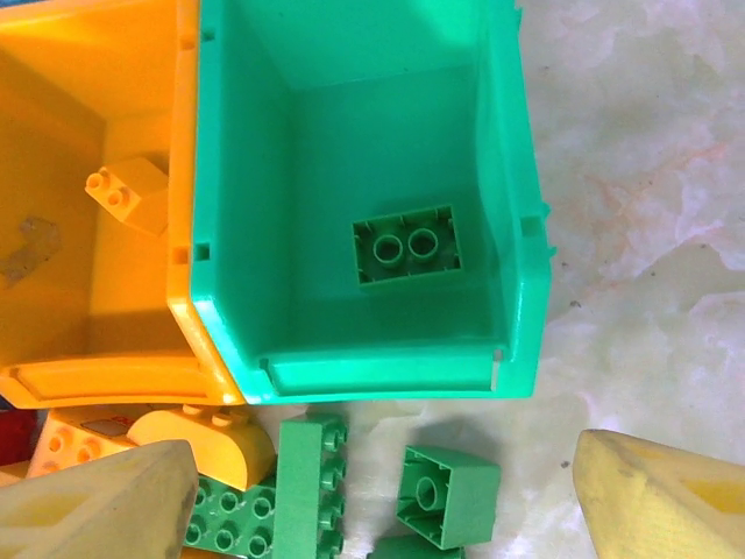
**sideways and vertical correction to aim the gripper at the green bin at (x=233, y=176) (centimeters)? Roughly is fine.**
6 to the left / 3 up

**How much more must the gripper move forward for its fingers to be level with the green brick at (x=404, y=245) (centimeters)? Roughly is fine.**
13

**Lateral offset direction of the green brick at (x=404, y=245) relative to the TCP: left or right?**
right

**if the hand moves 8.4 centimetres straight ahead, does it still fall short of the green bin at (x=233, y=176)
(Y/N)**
Y

